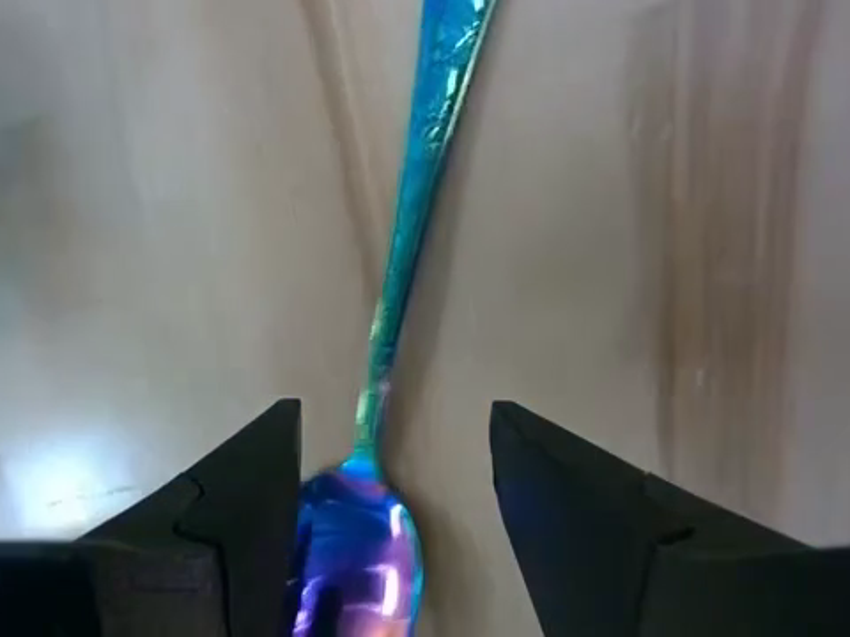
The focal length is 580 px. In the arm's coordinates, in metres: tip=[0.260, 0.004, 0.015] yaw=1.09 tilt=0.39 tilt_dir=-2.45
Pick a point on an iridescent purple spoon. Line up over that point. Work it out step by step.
Iridescent purple spoon: pixel (358, 560)
Where the gripper would land: (431, 382)
Error right in the image ≈ -0.014 m
Error up in the image ≈ -0.042 m
Image right, in the arm's axes = (cos(yaw), sin(yaw)) = (cos(1.09), sin(1.09)) = (0.462, 0.887)
Image up, in the arm's axes = (-sin(yaw), cos(yaw)) = (-0.887, 0.462)
Move = error right × image right + error up × image up = -0.014 × (0.462, 0.887) + (-0.042) × (-0.887, 0.462) = (0.031, -0.032) m
Goal = tip + move = (0.260, 0.004) + (0.031, -0.032) = (0.291, -0.028) m
Length of the move = √(0.031² + (-0.032)²) = 0.045 m
Lined up before moving (within 0.02 m)? 0.045 ≥ 0.02, so no
